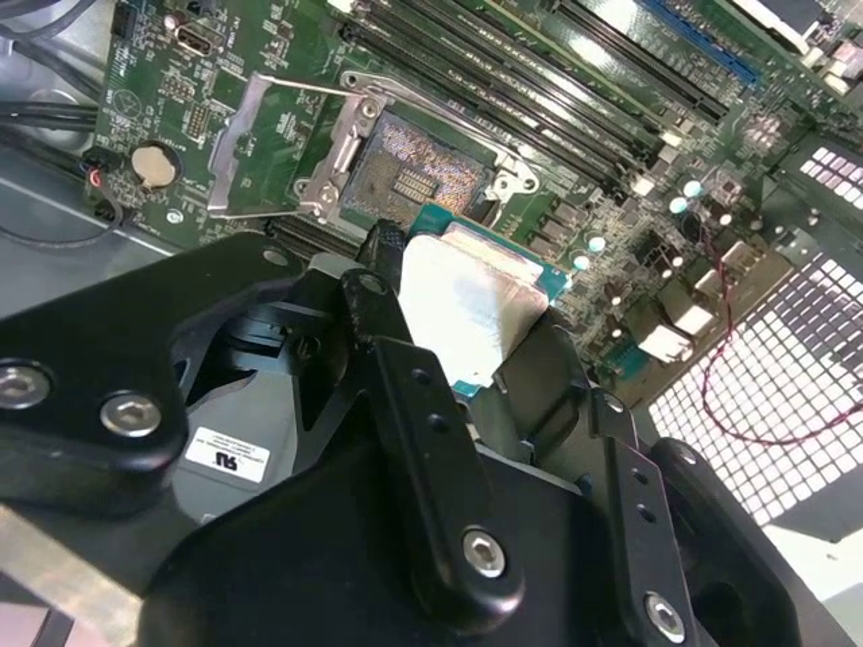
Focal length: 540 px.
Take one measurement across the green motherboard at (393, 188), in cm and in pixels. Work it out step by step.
Physical span ≈ 31.6 cm
Endpoints: (113, 188), (762, 188)
Apparent span = 762 - 113 = 649 px
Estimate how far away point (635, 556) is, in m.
0.075
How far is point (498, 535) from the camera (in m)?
0.065
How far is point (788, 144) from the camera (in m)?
0.242
